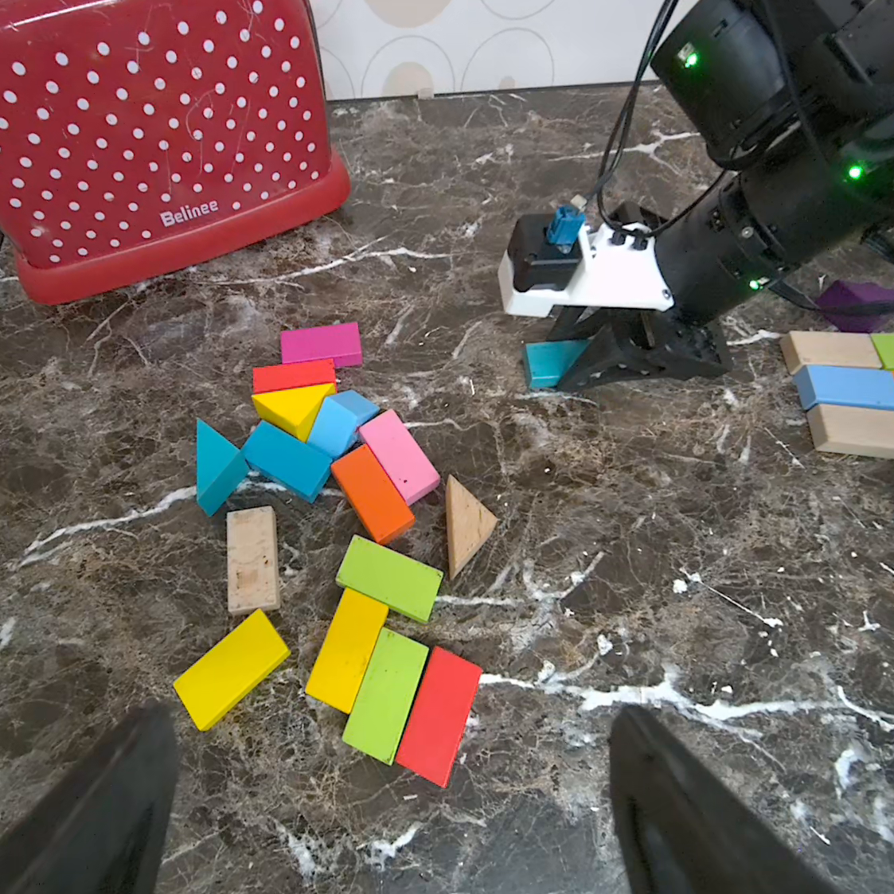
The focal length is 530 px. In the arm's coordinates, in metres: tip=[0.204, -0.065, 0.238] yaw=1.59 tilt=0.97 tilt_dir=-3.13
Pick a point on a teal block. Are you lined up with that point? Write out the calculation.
Teal block: at (545, 362)
Going straight down, the gripper lands at: (384, 741)
Error right in the image ≈ 0.120 m
Error up in the image ≈ 0.230 m
Image right, in the arm's axes = (cos(yaw), sin(yaw)) = (cos(1.59), sin(1.59)) = (-0.019, 1.000)
Image up, in the arm's axes = (-sin(yaw), cos(yaw)) = (-1.000, -0.019)
Move = error right × image right + error up × image up = 0.120 × (-0.019, 1.000) + 0.230 × (-1.000, -0.019) = (-0.232, 0.116) m
Goal = tip + move = (0.204, -0.065) + (-0.232, 0.116) = (-0.028, 0.051) m
Length of the move = √((-0.232)² + 0.116²) = 0.259 m
Lined up (within 0.02 m)? 0.259 ≥ 0.02, so no
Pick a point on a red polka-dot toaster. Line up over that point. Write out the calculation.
Red polka-dot toaster: at (131, 121)
Going straight down, the gripper lands at: (384, 741)
Error right in the image ≈ -0.164 m
Error up in the image ≈ 0.334 m
Image right, in the arm's axes = (cos(yaw), sin(yaw)) = (cos(1.59), sin(1.59)) = (-0.019, 1.000)
Image up, in the arm's axes = (-sin(yaw), cos(yaw)) = (-1.000, -0.019)
Move = error right × image right + error up × image up = -0.164 × (-0.019, 1.000) + 0.334 × (-1.000, -0.019) = (-0.331, -0.170) m
Goal = tip + move = (0.204, -0.065) + (-0.331, -0.170) = (-0.127, -0.235) m
Length of the move = √((-0.331)² + (-0.170)²) = 0.372 m
Already lined up (within 0.02 m)? 0.372 ≥ 0.02, so no
